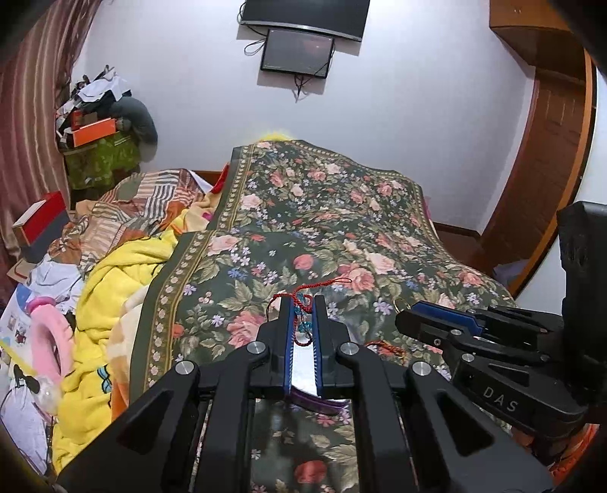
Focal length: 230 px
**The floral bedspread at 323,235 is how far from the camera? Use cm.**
The camera is separated from the floral bedspread at 323,235 by 41.4 cm.

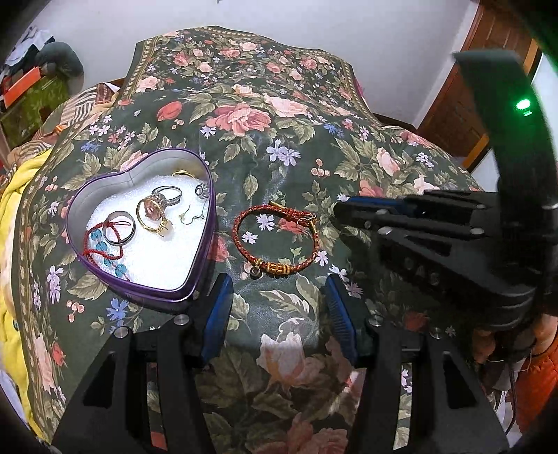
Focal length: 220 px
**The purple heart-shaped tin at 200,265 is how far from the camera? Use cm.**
The camera is separated from the purple heart-shaped tin at 200,265 by 9.8 cm.

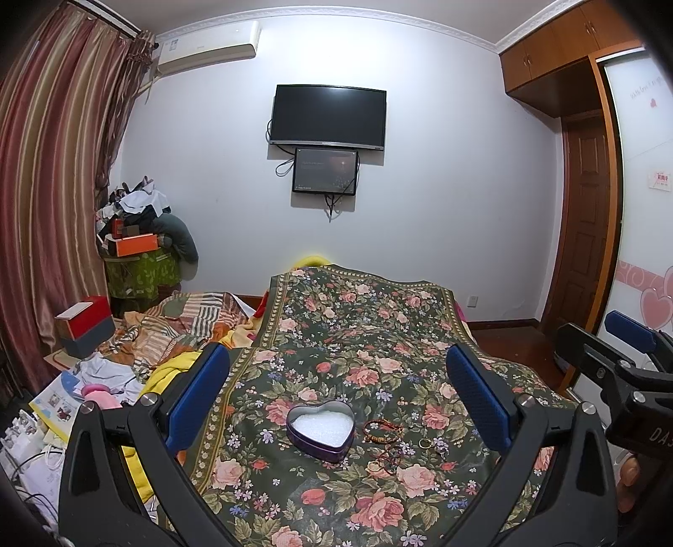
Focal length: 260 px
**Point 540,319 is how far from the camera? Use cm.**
The camera is separated from point 540,319 by 185.1 cm.

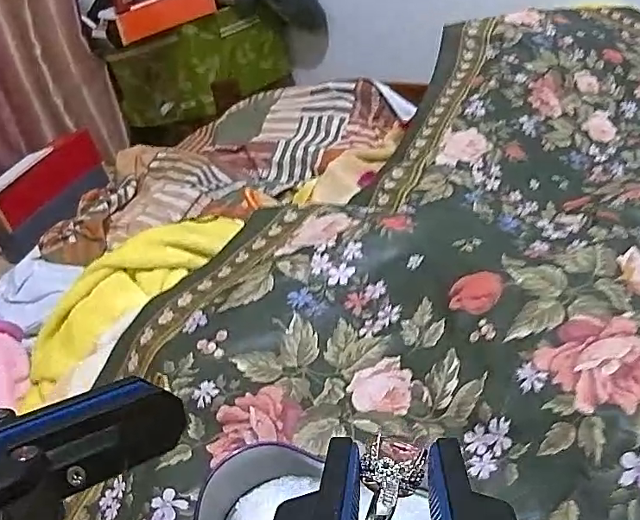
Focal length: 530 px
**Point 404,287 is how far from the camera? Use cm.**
The camera is separated from point 404,287 by 29.5 cm.

